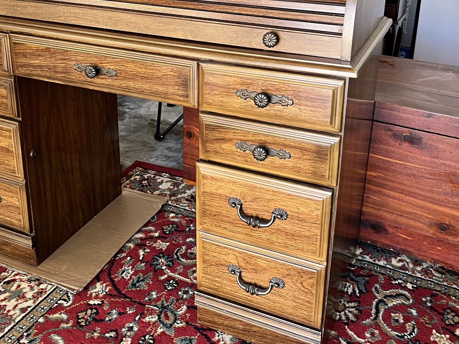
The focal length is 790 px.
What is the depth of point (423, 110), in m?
2.12
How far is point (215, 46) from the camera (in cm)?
186.9
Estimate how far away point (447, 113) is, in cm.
209.5
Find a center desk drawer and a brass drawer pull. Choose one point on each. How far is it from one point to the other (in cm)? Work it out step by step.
Center desk drawer: pixel (106, 68), depth ≈ 197.9 cm
Brass drawer pull: pixel (256, 219), depth ≈ 192.5 cm
Difference in the image plane ≈ 52.5 cm
Depth difference = 197.9 − 192.5 = 5.4 cm
Distance = √(difference in the image plane² + depth difference²) = √(52.5² + 5.4²) = 52.8 cm
